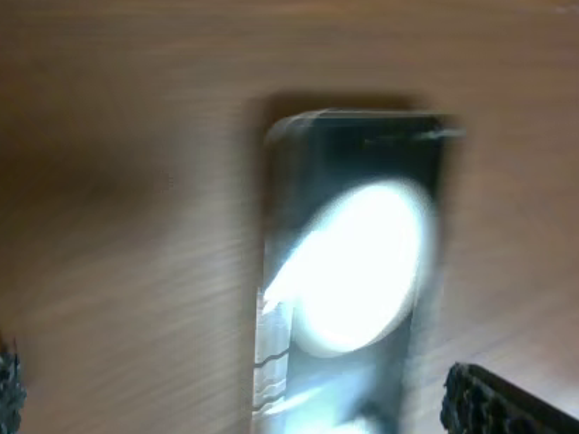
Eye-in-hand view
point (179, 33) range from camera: 10 centimetres.
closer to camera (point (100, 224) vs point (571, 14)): Point (100, 224).
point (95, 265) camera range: 10 centimetres.
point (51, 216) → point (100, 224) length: 1 centimetre.
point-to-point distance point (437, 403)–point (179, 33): 19 centimetres.
